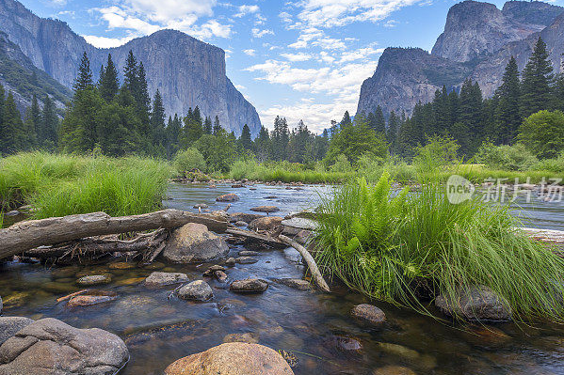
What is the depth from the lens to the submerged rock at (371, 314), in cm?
314.8
